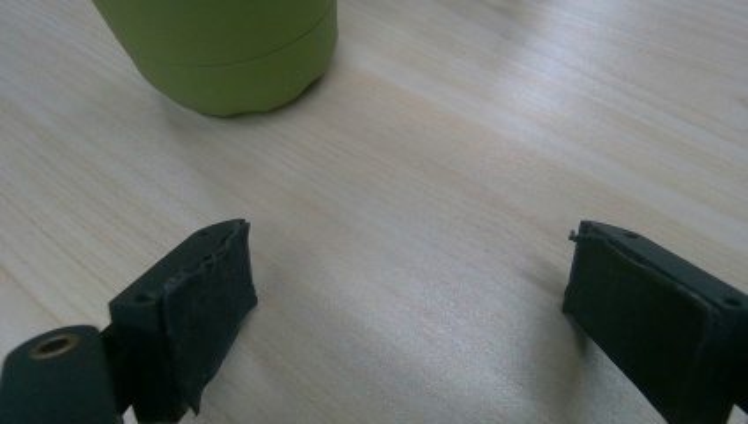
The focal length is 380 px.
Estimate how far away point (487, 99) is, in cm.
13.7
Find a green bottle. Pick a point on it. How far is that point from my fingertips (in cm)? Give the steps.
Where the fingertips would meet: at (403, 241), depth ≈ 11.2 cm
Green bottle: at (231, 55), depth ≈ 10.5 cm
Forward = object depth − fingertip depth = 10.5 − 11.2 = -0.7 cm
Right of the fingertips ≈ -4.8 cm
Down from the fingertips ≈ -5.1 cm
Straight-line distance = √(forward² + right² + down²) = √((-0.7)² + (-4.8)² + (-5.1)²) = 7.0 cm
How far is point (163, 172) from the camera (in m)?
0.12
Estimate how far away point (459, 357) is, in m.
0.10
